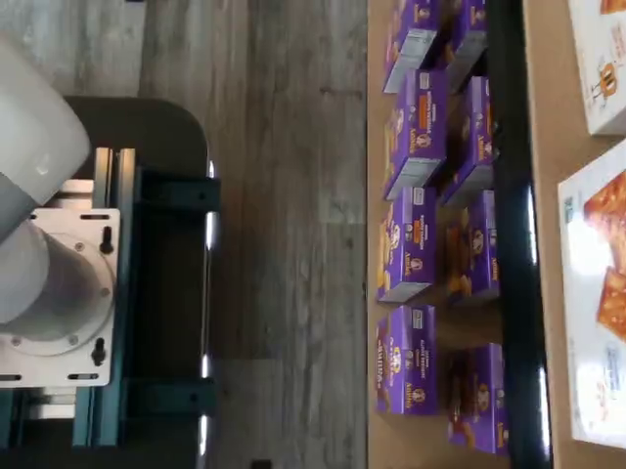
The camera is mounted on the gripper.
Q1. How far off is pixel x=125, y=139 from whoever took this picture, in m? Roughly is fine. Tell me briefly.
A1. The distance between the lens and pixel x=125, y=139 is 0.74 metres.

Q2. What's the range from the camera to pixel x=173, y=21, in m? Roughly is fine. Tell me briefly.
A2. The depth of pixel x=173, y=21 is 1.16 metres.

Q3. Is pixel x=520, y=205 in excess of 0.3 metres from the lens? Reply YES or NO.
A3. YES

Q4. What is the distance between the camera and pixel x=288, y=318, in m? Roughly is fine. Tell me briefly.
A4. The distance from the camera to pixel x=288, y=318 is 1.04 metres.

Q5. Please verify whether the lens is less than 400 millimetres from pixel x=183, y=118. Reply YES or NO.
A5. NO

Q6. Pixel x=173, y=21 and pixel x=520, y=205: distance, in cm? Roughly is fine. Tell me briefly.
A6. Pixel x=520, y=205 lies at a distance from pixel x=173, y=21 of about 98 centimetres.

